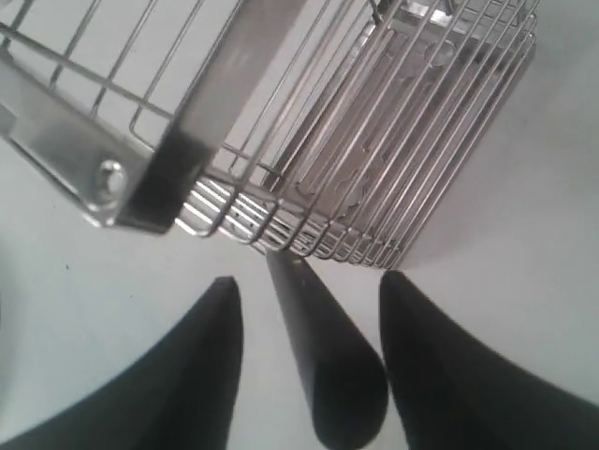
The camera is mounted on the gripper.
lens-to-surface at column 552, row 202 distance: 25.6 centimetres
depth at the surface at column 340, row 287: 28.6 centimetres
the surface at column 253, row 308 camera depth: 30.5 centimetres
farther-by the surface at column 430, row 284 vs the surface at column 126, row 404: 19.8 centimetres
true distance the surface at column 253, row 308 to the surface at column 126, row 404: 24.1 centimetres
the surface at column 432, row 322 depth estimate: 8.9 centimetres
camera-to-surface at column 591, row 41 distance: 28.1 centimetres
